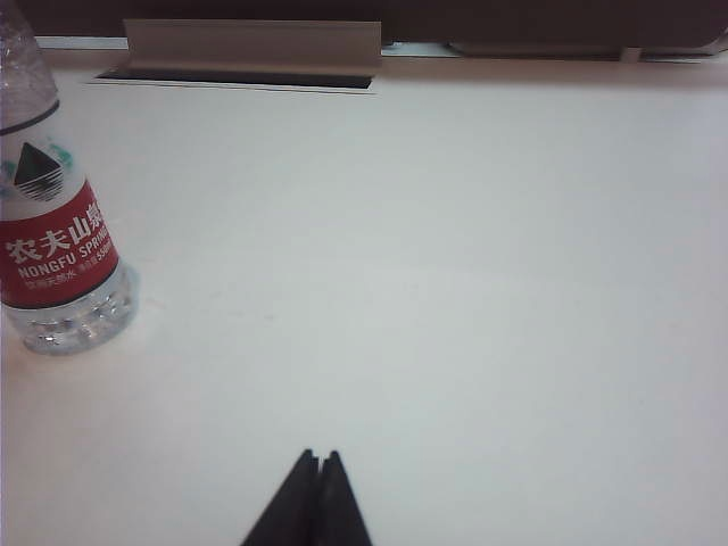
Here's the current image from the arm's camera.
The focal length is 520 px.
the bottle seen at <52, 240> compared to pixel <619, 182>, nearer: The bottle seen at <52, 240>.
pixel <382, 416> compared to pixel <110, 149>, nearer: Pixel <382, 416>.
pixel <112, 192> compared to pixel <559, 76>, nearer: Pixel <112, 192>.
